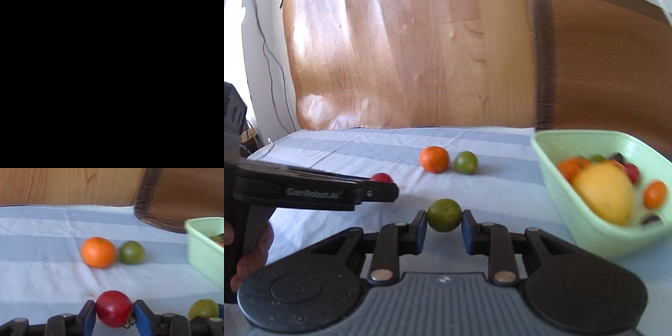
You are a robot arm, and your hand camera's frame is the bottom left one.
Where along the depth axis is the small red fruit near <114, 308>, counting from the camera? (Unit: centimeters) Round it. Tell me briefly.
Close to 14 centimeters.
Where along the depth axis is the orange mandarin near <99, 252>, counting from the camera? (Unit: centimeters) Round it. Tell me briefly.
Close to 23 centimeters.
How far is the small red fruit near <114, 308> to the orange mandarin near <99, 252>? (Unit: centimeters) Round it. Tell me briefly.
Approximately 10 centimeters.
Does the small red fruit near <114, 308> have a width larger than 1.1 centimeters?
Yes.
